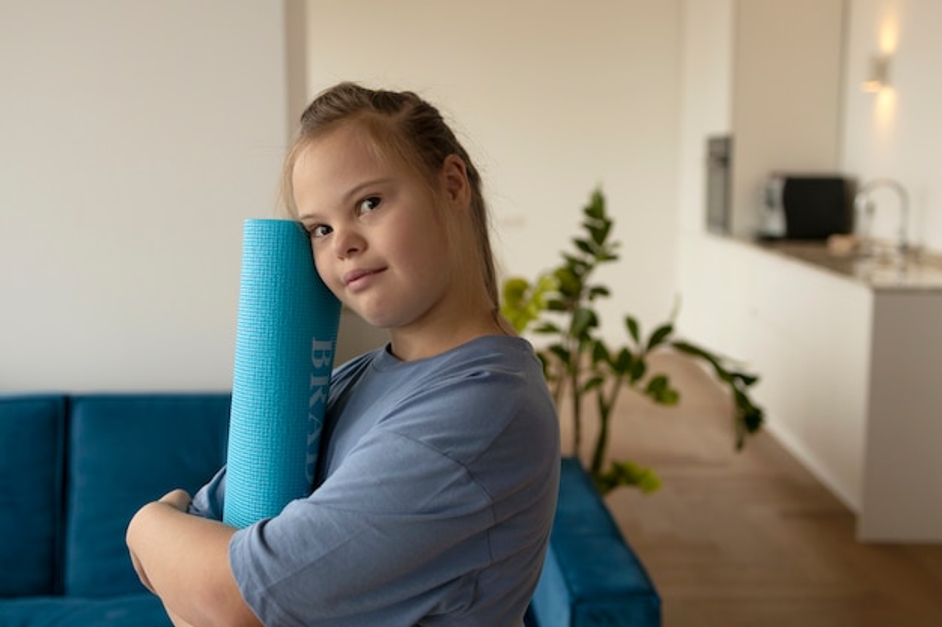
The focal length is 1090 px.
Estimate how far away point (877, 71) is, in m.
5.371
